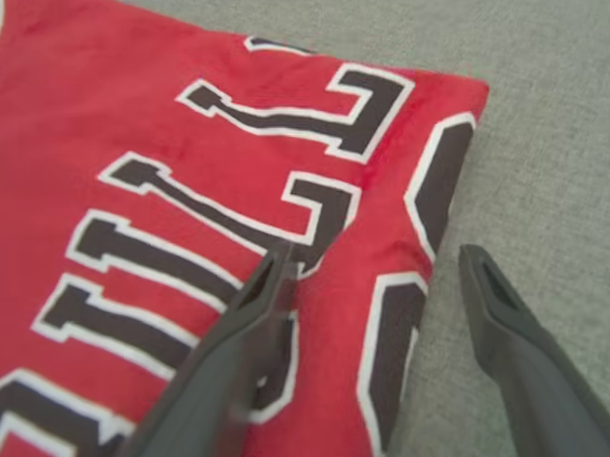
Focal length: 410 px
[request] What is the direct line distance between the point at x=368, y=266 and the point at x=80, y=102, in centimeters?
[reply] 9.2
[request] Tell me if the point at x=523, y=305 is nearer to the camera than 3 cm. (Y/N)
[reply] N.
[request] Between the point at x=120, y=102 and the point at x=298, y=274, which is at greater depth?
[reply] point at x=120, y=102
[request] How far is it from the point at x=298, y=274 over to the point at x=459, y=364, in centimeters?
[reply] 4.4
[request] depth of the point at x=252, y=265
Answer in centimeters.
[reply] 9.9
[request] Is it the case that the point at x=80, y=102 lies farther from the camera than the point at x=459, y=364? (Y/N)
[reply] Y.
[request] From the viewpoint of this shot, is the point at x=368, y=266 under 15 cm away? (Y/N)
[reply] Y.
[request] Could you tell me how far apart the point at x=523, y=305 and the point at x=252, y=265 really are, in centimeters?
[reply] 6.1
